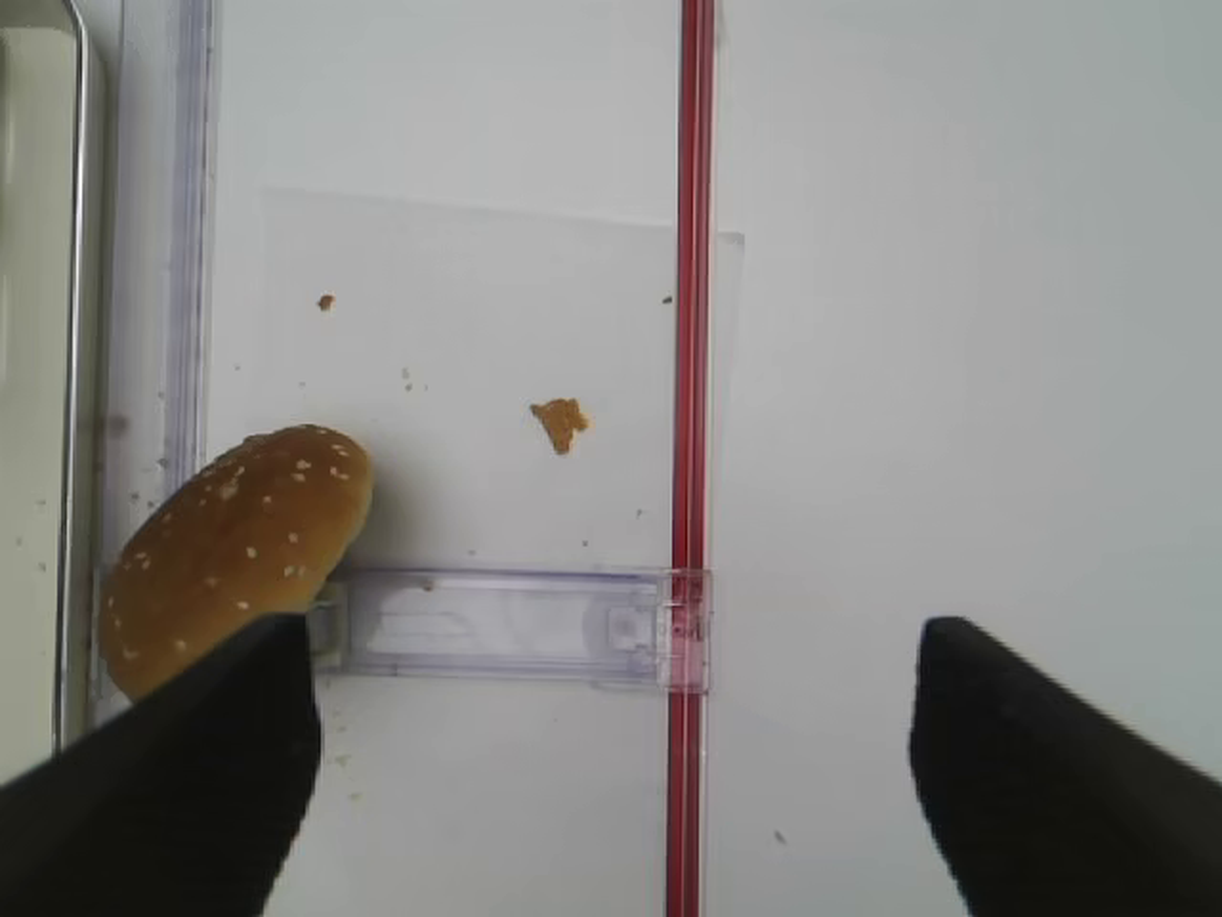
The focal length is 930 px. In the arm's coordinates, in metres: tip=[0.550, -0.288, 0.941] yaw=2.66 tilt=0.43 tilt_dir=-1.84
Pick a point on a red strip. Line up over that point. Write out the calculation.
Red strip: at (684, 755)
Where the gripper would land: (664, 554)
Error right in the picture ~ 0.006 m
Error up in the picture ~ -0.062 m
Picture right, in the arm's axes = (cos(yaw), sin(yaw)) = (cos(2.66), sin(2.66)) = (-0.886, 0.463)
Picture up, in the arm's axes = (-sin(yaw), cos(yaw)) = (-0.463, -0.886)
Move = error right * picture right + error up * picture up = 0.006 * (-0.886, 0.463) + (-0.062) * (-0.463, -0.886) = (0.023, 0.058) m
Target = tip + move = (0.550, -0.288) + (0.023, 0.058) = (0.573, -0.230) m
Distance to move = sqrt(0.023**2 + 0.058**2) = 0.062 m
Lined up before moving (within 0.02 m)? 0.062 >= 0.02, so no
